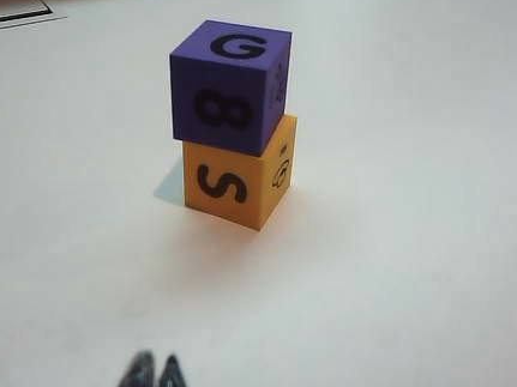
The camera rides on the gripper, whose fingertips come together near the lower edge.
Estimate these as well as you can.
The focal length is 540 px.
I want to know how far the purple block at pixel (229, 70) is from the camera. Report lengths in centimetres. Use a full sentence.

The purple block at pixel (229, 70) has a depth from the camera of 26.6 cm.

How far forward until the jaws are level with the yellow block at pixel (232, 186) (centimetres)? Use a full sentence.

Projected onto the approach axis, the distance from the fingertips to the yellow block at pixel (232, 186) comes to 19.5 cm.

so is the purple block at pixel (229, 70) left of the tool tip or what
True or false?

False

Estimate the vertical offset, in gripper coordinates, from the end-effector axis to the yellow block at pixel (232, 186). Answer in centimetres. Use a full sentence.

The gripper's vertical error to the yellow block at pixel (232, 186), expressed in its own frame, is 8.3 cm down.

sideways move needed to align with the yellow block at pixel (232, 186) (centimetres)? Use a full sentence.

The arm's lateral step to align the jaws with the yellow block at pixel (232, 186) is 1.9 cm to the right.

